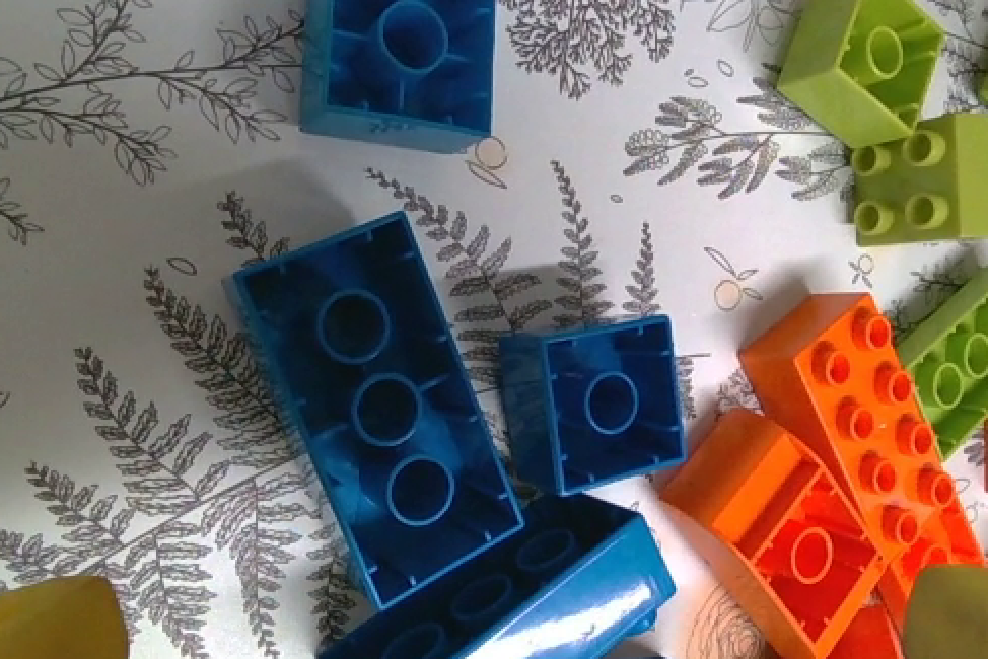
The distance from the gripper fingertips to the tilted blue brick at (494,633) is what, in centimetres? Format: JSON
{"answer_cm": 4.9}
